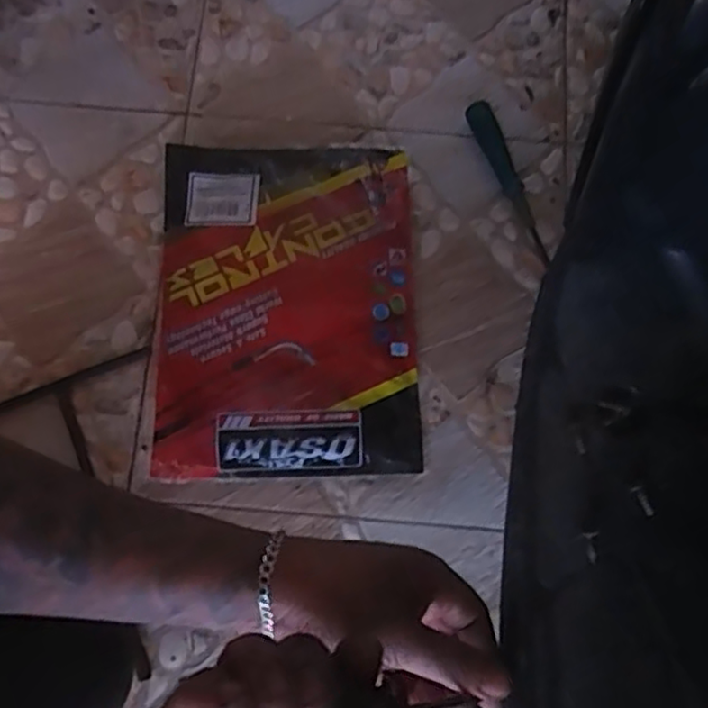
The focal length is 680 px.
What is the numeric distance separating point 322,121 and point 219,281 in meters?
0.201

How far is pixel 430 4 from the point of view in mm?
735

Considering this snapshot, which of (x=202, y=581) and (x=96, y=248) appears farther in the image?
(x=96, y=248)

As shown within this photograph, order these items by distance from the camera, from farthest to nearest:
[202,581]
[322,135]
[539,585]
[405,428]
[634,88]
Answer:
[322,135] > [405,428] > [539,585] > [202,581] > [634,88]

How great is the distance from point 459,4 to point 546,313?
1.593ft

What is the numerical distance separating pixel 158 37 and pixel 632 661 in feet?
2.298

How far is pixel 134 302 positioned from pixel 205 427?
0.473 ft

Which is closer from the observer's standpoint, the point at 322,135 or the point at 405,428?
the point at 405,428

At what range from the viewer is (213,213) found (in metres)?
0.666

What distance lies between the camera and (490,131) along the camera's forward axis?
2.267 ft

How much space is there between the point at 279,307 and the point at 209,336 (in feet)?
0.233

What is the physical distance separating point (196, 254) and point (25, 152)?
21.1 centimetres

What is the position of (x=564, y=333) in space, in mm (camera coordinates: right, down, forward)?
(122, -12, 395)

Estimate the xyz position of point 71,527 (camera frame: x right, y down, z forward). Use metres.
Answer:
(-0.120, 0.073, 0.288)

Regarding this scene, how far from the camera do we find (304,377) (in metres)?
0.627

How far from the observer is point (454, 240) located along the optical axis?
67.4cm

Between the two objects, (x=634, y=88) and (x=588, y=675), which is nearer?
(x=634, y=88)

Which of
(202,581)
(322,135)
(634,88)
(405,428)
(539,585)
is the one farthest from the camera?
(322,135)

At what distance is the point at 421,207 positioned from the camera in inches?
26.78

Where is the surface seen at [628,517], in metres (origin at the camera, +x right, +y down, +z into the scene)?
(0.146, 0.087, 0.361)

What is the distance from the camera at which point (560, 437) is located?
381 millimetres

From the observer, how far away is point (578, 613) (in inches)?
13.39

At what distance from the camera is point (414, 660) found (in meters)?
0.312
